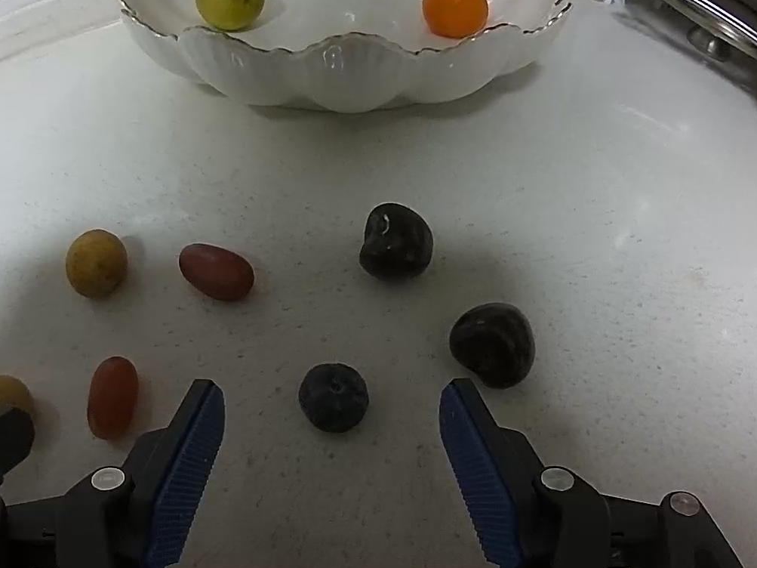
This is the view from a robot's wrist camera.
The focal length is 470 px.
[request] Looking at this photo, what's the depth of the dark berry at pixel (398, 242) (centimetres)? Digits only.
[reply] 16.6
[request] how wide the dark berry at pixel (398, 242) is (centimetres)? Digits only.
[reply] 2.5
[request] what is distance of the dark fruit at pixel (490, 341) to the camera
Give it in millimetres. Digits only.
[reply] 140
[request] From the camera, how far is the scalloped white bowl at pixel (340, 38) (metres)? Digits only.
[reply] 0.158
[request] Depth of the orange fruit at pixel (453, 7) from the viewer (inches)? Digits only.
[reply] 10.3
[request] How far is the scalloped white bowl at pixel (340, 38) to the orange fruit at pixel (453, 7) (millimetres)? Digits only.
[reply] 154
